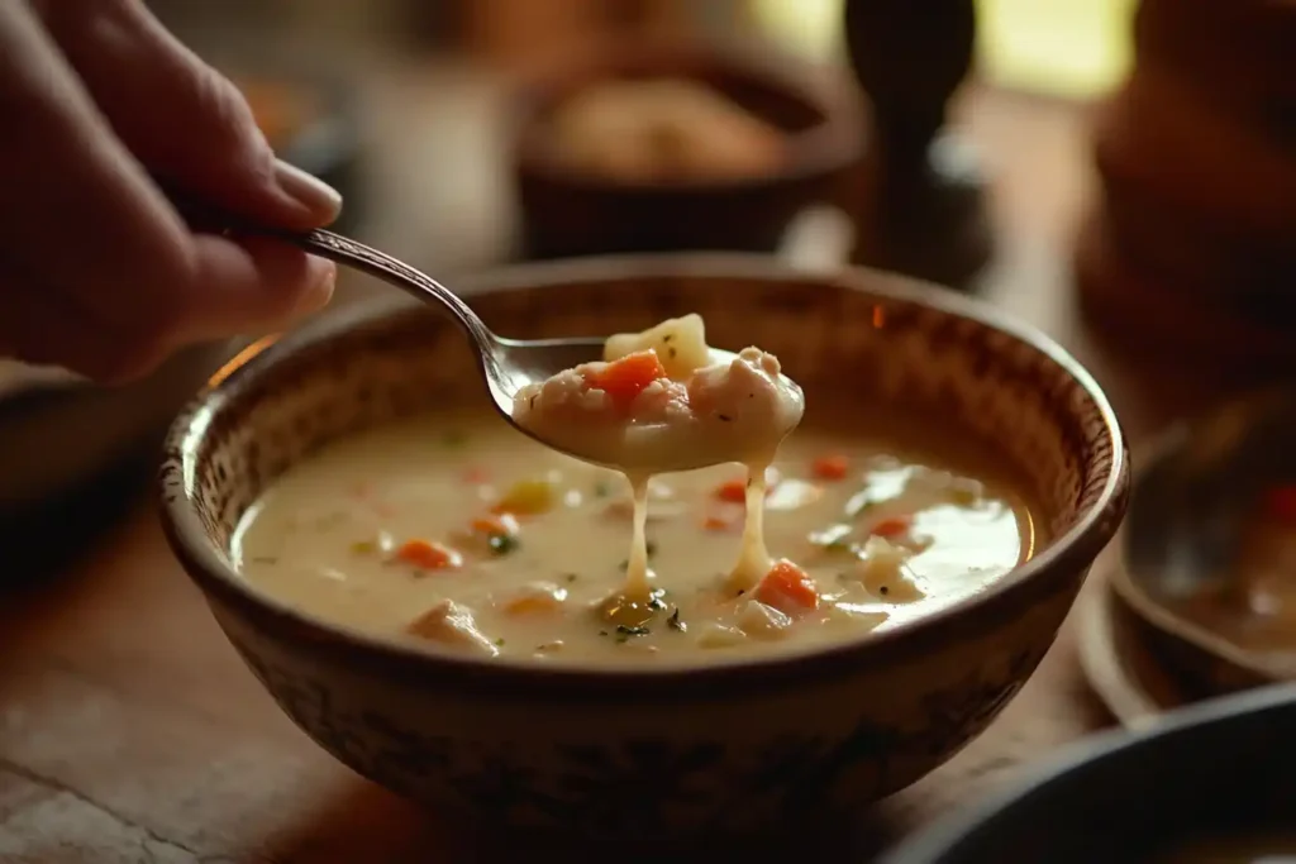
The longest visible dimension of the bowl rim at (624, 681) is 0.145 m.
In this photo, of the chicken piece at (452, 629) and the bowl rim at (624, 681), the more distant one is the chicken piece.
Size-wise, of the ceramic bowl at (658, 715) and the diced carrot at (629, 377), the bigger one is the ceramic bowl.
